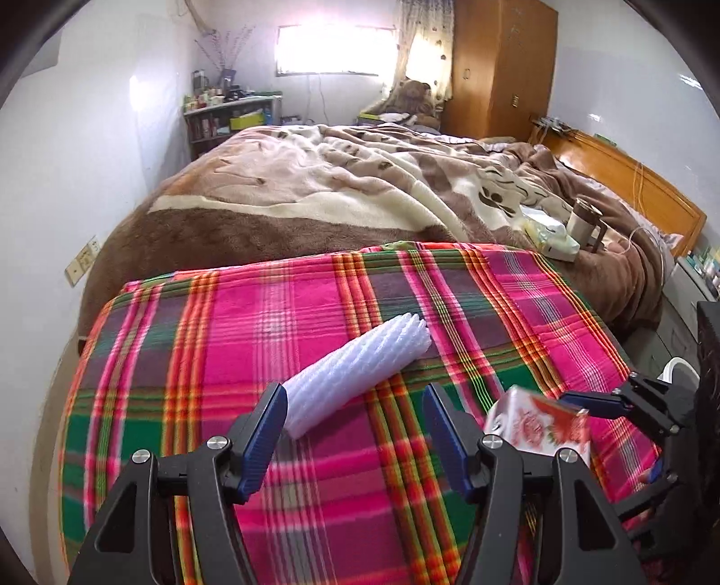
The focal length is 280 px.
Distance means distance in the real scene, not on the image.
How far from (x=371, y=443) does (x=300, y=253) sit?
0.962ft

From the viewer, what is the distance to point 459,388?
0.602ft

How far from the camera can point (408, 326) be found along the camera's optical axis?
0.179 metres

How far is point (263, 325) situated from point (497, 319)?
20.1 centimetres

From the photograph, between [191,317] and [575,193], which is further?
[575,193]

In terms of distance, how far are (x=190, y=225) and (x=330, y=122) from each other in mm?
2214

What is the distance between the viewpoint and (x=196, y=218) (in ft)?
1.190

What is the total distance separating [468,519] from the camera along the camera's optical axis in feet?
0.390

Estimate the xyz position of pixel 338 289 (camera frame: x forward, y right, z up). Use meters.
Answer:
(0.237, -0.016, 0.023)

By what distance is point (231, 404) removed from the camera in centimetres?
16.0

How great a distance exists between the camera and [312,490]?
13.0 centimetres

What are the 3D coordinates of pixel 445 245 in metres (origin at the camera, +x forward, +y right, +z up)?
(0.309, 0.104, 0.084)

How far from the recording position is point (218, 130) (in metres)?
1.530

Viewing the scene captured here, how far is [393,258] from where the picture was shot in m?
0.270

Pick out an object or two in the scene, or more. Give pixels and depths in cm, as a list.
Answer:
- bed (338,192): 53.2 cm
- white foam sleeve (356,375): 15.6 cm
- plaid cloth (315,315): 21.7 cm

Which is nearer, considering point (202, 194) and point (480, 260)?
point (480, 260)

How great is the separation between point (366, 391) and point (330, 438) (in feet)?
0.132

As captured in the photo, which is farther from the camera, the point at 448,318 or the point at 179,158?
the point at 179,158
